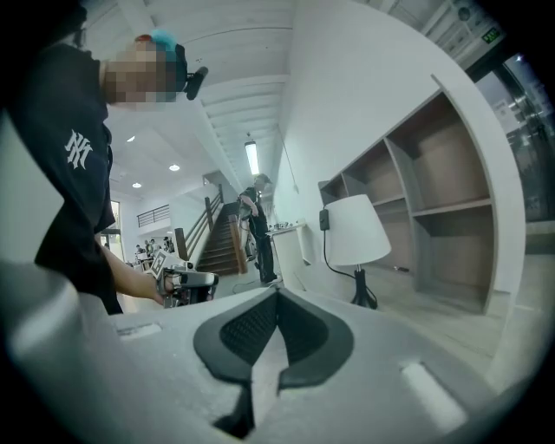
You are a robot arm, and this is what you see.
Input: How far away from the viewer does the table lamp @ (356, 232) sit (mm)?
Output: 299 mm.
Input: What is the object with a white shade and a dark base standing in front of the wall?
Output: A table lamp
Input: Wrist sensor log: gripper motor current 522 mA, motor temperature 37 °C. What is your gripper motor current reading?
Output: My gripper motor current reads 522 mA.
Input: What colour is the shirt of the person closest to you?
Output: Black
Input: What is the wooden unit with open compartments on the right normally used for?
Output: It is normally used for storing or displaying things on its shelves.
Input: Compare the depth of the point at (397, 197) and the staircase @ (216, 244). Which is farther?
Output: The staircase @ (216, 244).
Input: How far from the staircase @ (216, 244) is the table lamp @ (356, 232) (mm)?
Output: 3306 mm.
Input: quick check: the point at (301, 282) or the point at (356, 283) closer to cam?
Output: The point at (356, 283).
